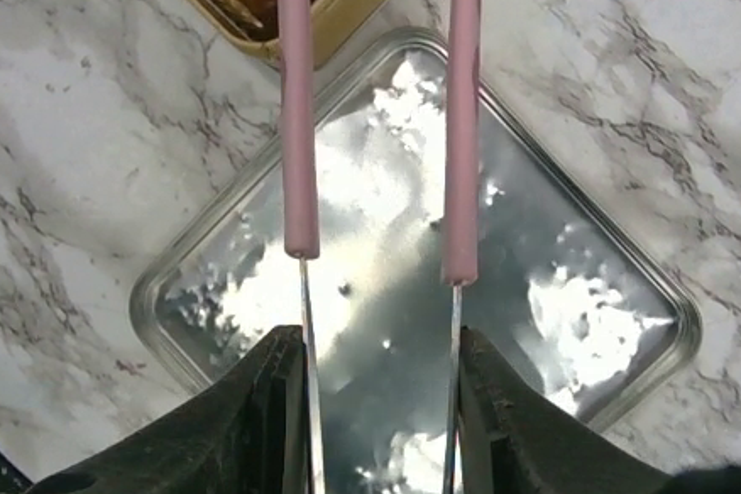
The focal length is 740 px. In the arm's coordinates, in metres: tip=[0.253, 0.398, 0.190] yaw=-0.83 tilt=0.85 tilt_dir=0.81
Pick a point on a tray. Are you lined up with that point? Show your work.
Tray: pixel (581, 312)
Spot straight below the gripper: (431, 283)
Gap right in the image ≈ 0.064 m
Gap up in the image ≈ -0.013 m
Image right, in the arm's axes = (cos(yaw), sin(yaw)) = (cos(-0.83), sin(-0.83)) = (0.675, -0.738)
Image up, in the arm's axes = (-sin(yaw), cos(yaw)) = (0.738, 0.675)
Move = gap right × image right + gap up × image up = 0.064 × (0.675, -0.738) + (-0.013) × (0.738, 0.675) = (0.034, -0.056) m
New position = tip + move = (0.253, 0.398) + (0.034, -0.056) = (0.287, 0.342) m
Distance to move = √(0.034² + (-0.056)²) = 0.066 m
Lined up (within 0.02 m)? 0.066 ≥ 0.02, so no
